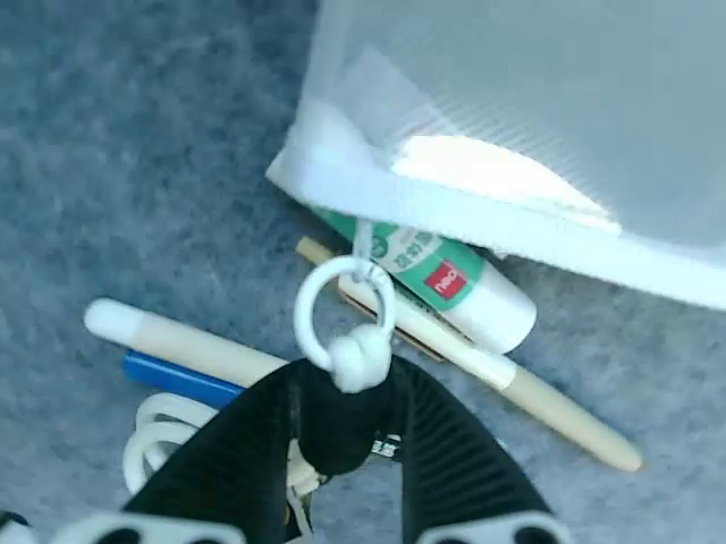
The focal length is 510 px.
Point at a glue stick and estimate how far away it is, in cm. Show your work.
Position in the image: (439, 269)
Edge pixels: (430, 305), (474, 252)
Apparent size = √((474 - 430)² + (305 - 252)²) = 69 px
Actual size ≈ 1.9 cm
Distance = focal length × actual size / apparent size = 510 × 1.9 / 69 = 14.0 cm
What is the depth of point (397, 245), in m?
0.130
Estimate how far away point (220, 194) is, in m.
0.143
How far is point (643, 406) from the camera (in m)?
0.175
